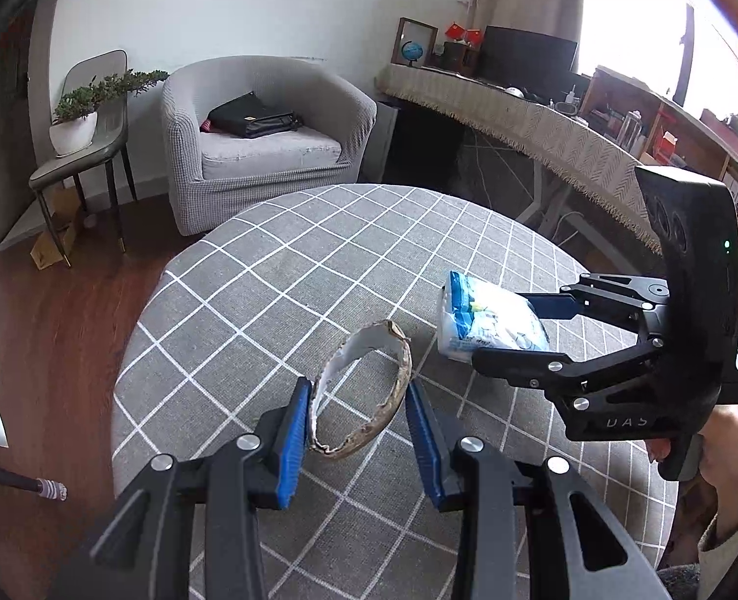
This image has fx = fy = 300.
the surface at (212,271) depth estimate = 18.6 centimetres
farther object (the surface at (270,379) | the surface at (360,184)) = The surface at (360,184)
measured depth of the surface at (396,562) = 9.2 centimetres
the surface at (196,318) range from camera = 15.8 centimetres
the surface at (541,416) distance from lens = 15.8 centimetres
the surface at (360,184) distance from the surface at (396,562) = 33.9 centimetres
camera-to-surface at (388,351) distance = 17.3 centimetres
